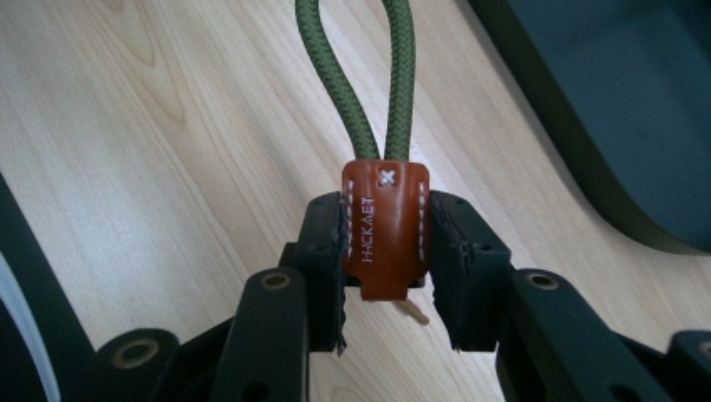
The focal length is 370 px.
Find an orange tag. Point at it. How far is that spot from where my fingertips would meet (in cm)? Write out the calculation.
Where the fingertips would meet: pixel (383, 221), depth ≈ 11.2 cm
Orange tag: pixel (386, 185), depth ≈ 9.4 cm
Forward = object depth - fingertip depth = 9.4 - 11.2 = -1.8 cm
Right of the fingertips ≈ -0.1 cm
Down from the fingertips ≈ -1.1 cm
Total distance = √(forward² + right² + down²) = √((-1.8)² + (-0.1)² + (-1.1)²) = 2.1 cm
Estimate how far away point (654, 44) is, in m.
0.22
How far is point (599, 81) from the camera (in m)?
0.22
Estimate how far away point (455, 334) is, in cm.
8.0
